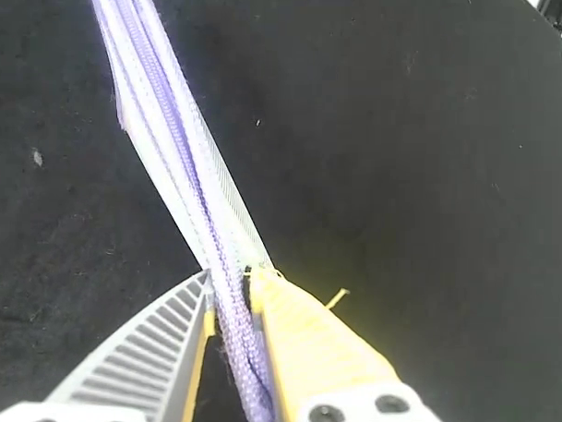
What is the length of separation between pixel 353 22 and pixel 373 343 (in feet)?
0.854

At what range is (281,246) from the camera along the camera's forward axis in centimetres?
32.1

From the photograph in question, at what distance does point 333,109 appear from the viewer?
13.25 inches

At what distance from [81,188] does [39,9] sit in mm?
122

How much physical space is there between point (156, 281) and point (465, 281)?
0.857 feet

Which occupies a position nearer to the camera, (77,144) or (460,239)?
(77,144)

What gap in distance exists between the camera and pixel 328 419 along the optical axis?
0.076m

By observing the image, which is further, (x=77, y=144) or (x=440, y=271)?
(x=440, y=271)

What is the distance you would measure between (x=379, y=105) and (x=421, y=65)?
2.13 inches

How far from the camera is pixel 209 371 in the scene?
11.01 inches

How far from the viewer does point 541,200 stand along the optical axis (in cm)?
39.9

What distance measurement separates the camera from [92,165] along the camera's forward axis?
28.2cm

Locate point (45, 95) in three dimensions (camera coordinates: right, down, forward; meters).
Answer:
(-0.156, -0.076, 0.274)

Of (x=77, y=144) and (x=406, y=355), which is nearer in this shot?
(x=77, y=144)

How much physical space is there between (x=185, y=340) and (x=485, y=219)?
0.348m

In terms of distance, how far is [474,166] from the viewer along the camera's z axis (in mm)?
377

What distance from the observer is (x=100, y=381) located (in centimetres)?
8.3

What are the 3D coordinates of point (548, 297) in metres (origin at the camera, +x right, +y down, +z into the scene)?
(0.250, 0.081, 0.402)

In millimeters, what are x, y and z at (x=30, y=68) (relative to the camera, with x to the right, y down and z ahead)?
(-164, -93, 271)

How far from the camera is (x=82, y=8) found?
0.281 meters

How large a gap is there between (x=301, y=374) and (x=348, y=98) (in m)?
0.285
